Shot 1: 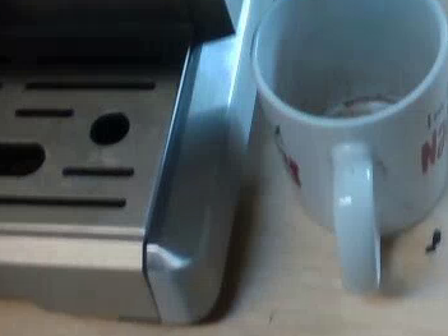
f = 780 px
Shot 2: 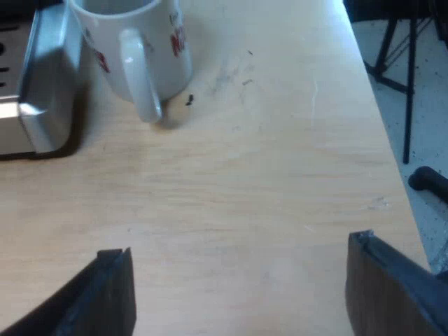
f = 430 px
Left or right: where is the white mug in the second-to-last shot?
right
